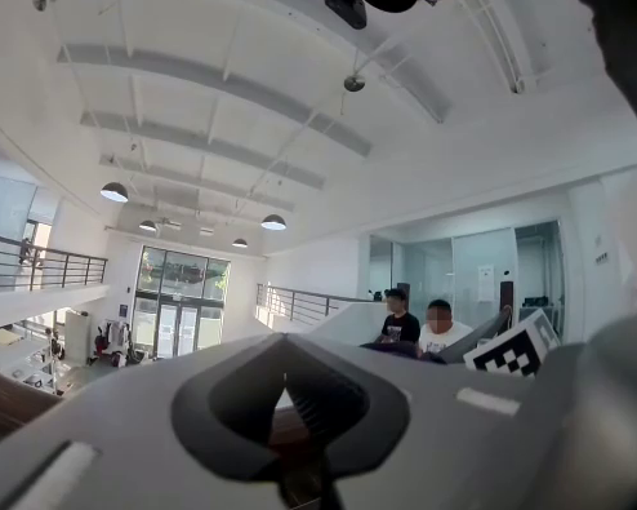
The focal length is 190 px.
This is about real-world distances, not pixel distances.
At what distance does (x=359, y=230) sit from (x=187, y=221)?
448.1cm

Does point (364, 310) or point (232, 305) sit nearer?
point (364, 310)

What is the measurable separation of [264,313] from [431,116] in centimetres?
524.6

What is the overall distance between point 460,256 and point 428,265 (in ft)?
2.152

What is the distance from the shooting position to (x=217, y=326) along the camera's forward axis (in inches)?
203.79

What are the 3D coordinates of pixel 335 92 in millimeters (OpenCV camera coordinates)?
(256, -1754, 1741)

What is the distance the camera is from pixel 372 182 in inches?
105.44

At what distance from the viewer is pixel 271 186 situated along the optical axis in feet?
12.031

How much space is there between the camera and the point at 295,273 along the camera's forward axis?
168.87 inches

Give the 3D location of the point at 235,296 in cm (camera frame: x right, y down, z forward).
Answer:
(-236.9, 123.2, 524.5)

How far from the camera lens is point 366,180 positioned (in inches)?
108.58

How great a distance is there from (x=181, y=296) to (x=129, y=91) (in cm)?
500.2

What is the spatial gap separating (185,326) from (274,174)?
4.929m

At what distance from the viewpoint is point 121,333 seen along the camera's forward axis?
11.150 feet

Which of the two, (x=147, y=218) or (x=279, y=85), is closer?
(x=279, y=85)

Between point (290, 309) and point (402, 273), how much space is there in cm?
245.2

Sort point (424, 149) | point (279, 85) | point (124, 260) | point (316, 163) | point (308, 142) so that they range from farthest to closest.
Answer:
point (124, 260) > point (316, 163) > point (308, 142) > point (424, 149) > point (279, 85)

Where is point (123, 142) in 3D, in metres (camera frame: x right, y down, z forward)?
(-3.171, -1.861, 1.925)

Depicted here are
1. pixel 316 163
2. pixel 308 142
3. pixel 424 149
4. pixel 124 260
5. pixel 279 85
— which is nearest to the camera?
pixel 279 85

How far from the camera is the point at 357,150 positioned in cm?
261.7

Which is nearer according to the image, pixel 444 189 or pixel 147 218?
pixel 444 189

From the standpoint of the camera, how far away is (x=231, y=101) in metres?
1.814

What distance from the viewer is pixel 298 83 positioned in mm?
1682
